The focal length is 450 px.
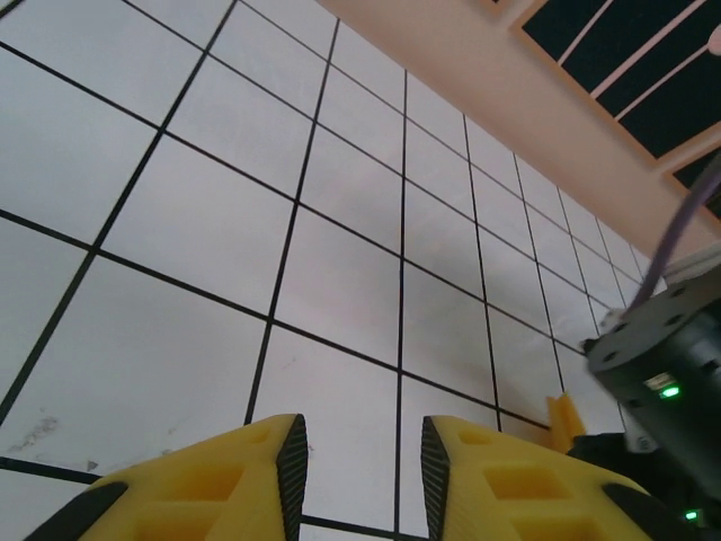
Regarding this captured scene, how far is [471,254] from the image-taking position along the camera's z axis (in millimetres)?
435

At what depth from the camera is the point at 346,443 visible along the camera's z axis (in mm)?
256

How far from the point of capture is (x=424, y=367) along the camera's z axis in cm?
32.3

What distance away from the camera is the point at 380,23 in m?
0.526

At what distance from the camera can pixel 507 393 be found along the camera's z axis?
0.366 meters

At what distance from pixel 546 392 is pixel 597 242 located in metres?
0.361

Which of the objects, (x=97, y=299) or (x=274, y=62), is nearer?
(x=97, y=299)

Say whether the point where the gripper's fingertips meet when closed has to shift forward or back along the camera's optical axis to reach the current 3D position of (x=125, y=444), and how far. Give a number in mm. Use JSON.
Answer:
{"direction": "forward", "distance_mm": 98}

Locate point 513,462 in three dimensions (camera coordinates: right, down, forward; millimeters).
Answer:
(25, 30, 71)

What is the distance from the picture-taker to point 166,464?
70 millimetres

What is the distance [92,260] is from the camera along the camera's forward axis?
0.220m

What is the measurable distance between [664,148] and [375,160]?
1.603 ft

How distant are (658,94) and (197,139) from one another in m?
0.591

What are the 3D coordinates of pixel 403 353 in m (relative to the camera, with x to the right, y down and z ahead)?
(0.032, 0.057, 0.317)

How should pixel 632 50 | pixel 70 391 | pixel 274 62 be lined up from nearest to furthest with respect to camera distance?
pixel 70 391 < pixel 274 62 < pixel 632 50

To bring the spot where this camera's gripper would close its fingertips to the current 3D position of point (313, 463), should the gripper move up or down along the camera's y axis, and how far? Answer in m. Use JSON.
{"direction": "down", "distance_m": 0.069}

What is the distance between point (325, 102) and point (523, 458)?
0.389 metres

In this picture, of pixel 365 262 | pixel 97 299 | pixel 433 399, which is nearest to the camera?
pixel 97 299

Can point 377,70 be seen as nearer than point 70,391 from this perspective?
No

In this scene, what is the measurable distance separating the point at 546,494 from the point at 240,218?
0.830 feet

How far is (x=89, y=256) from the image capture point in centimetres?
22.0

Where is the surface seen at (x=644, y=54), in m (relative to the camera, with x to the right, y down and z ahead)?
(0.351, -0.268, 0.540)

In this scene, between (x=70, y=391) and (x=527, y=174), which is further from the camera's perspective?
(x=527, y=174)

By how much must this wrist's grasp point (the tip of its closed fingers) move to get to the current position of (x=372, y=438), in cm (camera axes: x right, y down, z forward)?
(0.7, 6.6, 17.4)

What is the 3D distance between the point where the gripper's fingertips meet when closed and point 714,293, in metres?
0.142

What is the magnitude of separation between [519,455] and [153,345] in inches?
7.63

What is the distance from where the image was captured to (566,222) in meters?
0.625
